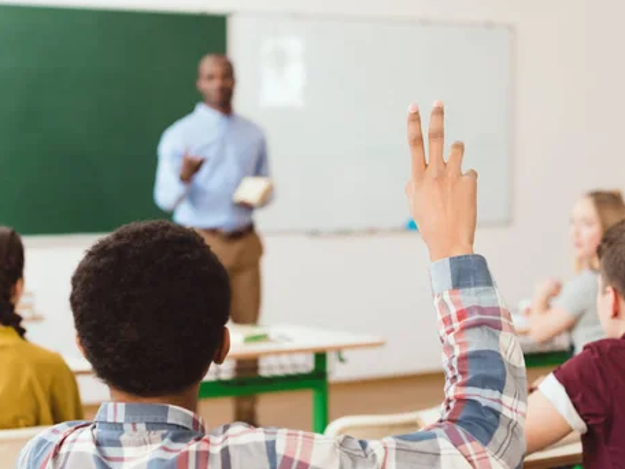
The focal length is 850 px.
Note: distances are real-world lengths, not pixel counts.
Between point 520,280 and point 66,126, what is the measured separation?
3113 mm

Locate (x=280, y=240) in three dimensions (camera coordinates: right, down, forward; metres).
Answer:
(-0.19, 0.04, 5.08)

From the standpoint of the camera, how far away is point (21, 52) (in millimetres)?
4476

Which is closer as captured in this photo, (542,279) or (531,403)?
(531,403)

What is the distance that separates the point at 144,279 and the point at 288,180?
430 cm

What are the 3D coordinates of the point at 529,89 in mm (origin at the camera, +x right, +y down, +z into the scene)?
(1462, -973, 5650)

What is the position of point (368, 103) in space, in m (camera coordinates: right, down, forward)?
(0.35, -0.81, 5.25)

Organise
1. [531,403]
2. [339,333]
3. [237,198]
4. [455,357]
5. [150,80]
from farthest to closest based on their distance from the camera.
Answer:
[150,80]
[237,198]
[339,333]
[531,403]
[455,357]

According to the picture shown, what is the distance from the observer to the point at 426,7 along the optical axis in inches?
210

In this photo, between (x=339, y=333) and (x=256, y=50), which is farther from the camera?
(x=256, y=50)

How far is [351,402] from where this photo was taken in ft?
16.1

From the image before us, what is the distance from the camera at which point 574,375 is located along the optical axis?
4.69 feet

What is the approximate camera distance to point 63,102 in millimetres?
4556

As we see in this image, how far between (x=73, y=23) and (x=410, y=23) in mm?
2041

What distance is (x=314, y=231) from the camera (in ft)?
16.9

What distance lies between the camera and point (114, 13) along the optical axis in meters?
4.63

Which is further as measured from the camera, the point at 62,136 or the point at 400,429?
the point at 62,136

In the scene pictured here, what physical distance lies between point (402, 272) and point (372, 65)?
51.9 inches

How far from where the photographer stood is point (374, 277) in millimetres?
5327

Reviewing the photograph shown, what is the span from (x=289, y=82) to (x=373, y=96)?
21.8 inches

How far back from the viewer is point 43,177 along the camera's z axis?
4549 mm

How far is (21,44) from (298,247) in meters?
1.90

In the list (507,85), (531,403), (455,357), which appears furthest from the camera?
(507,85)
